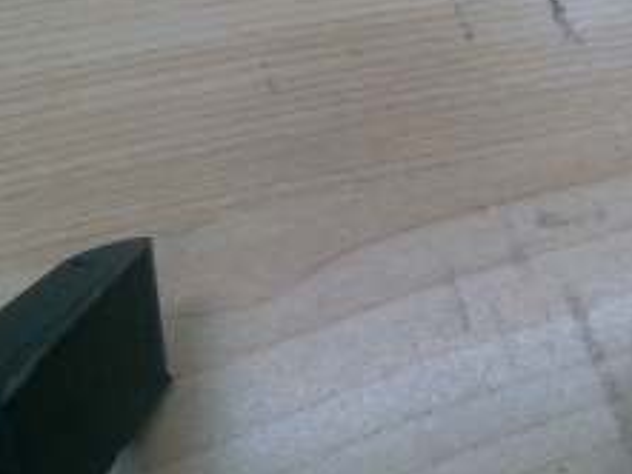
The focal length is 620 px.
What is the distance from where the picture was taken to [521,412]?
94 mm

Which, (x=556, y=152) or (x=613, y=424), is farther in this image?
(x=556, y=152)

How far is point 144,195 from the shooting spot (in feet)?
0.39

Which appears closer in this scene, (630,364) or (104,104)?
(630,364)

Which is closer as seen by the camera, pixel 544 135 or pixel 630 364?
pixel 630 364

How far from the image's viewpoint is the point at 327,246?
0.11m

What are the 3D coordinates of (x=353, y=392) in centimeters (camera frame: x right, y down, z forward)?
(0.6, 2.5, 9.8)

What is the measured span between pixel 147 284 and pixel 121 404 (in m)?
0.02

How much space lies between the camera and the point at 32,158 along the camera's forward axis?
12.4 cm

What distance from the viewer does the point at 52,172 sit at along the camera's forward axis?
0.401 ft

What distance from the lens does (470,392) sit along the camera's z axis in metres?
0.10

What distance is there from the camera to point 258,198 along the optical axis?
0.378ft

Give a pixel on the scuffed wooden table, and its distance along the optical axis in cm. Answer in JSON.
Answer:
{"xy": [341, 101], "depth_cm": 12.3}

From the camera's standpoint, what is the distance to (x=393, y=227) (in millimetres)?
110

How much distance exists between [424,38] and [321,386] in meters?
0.07

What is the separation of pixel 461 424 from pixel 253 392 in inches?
1.30

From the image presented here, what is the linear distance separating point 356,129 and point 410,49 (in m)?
0.02

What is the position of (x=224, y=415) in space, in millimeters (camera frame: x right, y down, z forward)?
(-14, 28, 99)
